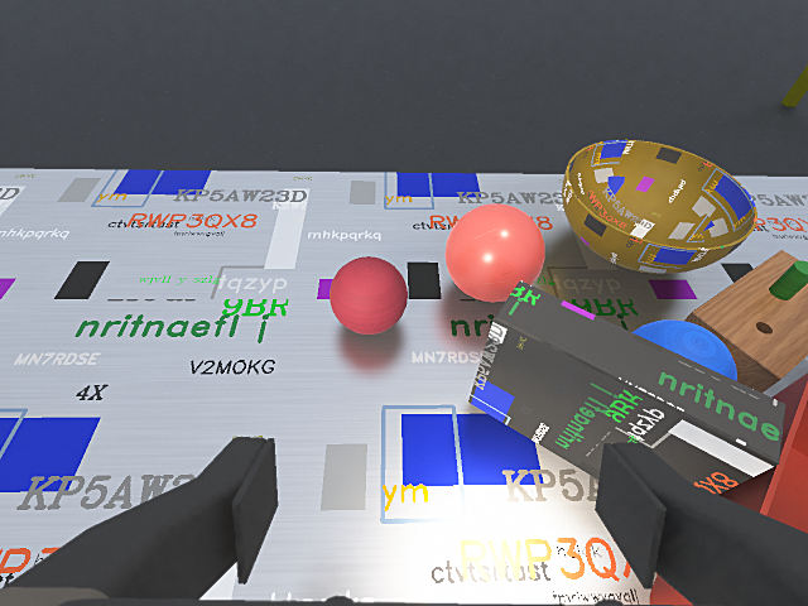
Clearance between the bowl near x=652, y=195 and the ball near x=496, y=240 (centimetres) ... 3.0
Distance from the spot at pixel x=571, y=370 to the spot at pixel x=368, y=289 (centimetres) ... 10.3
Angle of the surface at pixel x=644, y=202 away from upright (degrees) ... 51
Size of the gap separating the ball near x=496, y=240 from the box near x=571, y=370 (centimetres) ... 3.2
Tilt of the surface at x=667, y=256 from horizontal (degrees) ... 84
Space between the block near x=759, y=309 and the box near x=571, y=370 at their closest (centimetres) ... 6.8
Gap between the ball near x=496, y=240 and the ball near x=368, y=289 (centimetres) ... 2.7
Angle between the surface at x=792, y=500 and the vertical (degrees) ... 90
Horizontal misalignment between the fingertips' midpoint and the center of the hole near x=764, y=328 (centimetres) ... 21.2
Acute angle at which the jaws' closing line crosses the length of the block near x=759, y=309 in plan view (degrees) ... 34
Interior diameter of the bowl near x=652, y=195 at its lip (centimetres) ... 10.8
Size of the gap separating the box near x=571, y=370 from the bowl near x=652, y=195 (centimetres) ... 9.1
